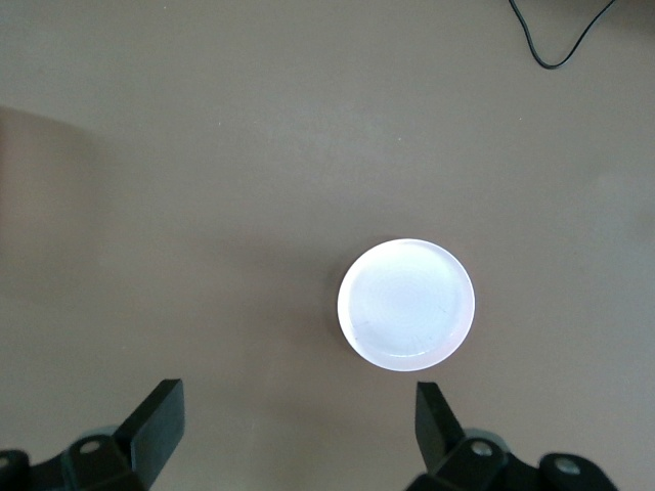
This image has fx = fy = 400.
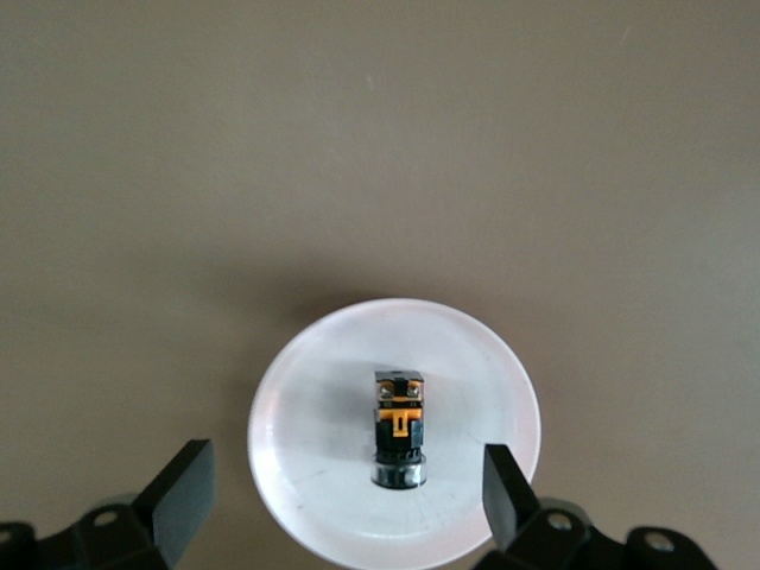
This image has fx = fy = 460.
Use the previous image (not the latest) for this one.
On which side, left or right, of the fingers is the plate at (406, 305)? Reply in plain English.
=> The lateral correction needed for the plate at (406, 305) is to the right.
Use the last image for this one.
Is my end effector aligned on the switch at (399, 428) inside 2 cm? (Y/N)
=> N.
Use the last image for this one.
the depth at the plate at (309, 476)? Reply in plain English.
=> The plate at (309, 476) sits 30.8 cm from the camera.
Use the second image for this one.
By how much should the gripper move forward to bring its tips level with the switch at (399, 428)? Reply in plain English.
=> The approach-axis offset between the TCP and the switch at (399, 428) is 10.3 cm.
